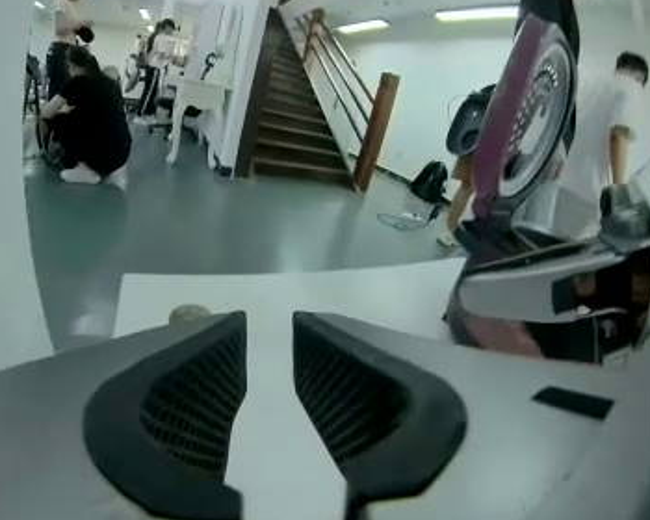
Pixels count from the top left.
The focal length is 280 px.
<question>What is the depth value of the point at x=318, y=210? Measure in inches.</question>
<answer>Approximately 89.2 in.</answer>
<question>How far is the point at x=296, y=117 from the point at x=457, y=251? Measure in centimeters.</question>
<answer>About 226.6 cm.</answer>
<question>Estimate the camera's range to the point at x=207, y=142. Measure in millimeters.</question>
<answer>Estimated at 2495 mm.</answer>
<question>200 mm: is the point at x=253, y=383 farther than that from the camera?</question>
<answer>yes</answer>
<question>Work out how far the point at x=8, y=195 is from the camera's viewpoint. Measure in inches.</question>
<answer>About 10.9 in from the camera.</answer>
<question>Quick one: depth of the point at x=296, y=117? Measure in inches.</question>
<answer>119.0 in from the camera.</answer>
